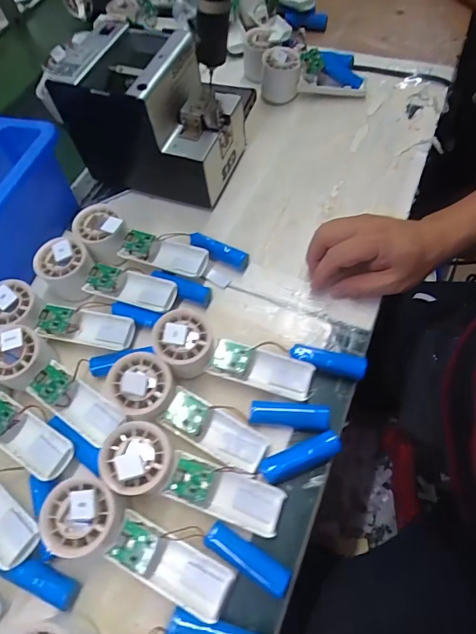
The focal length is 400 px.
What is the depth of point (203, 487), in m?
0.31
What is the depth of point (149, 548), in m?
0.29
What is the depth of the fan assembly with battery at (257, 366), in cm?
38.4
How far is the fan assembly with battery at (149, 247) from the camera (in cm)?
46.3
